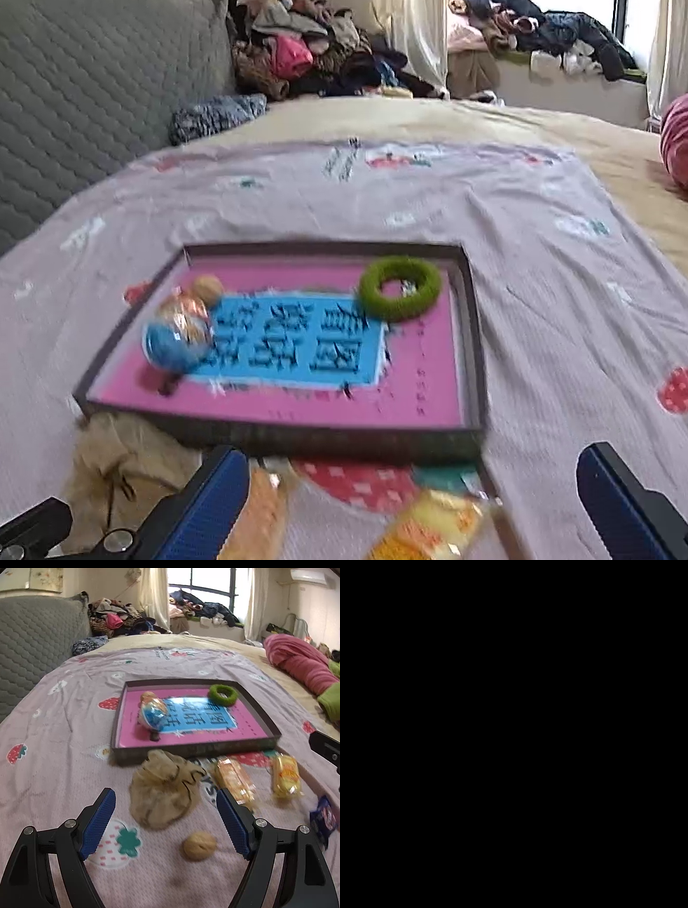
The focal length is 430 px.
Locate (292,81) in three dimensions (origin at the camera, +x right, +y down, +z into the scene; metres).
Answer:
(-0.242, -0.830, 1.663)

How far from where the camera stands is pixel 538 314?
1.168ft

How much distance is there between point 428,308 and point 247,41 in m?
1.789

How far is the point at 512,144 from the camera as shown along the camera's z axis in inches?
33.05

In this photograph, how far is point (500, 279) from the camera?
0.405 metres

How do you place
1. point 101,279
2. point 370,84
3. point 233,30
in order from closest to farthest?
point 101,279
point 233,30
point 370,84

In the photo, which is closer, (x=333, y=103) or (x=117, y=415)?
(x=117, y=415)

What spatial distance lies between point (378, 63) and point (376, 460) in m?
1.918

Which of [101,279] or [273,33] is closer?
[101,279]

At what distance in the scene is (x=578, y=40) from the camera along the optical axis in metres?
2.170

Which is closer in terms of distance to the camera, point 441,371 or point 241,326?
point 441,371

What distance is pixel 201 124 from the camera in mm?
1181

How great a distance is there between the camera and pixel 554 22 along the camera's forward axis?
2.234 meters

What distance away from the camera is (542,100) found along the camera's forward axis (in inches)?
94.26

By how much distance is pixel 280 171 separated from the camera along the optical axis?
0.719 meters

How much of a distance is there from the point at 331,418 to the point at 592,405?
18.5 cm

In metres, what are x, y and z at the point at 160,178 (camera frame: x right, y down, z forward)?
(-0.356, -0.197, 0.758)

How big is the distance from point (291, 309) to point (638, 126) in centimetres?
295.5

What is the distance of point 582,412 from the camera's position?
25.5cm

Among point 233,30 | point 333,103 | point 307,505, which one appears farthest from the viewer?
point 233,30

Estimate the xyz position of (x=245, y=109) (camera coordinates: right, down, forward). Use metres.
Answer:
(-0.337, -0.559, 1.319)

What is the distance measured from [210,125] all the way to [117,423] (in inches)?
44.27

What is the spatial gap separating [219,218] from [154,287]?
0.590 ft
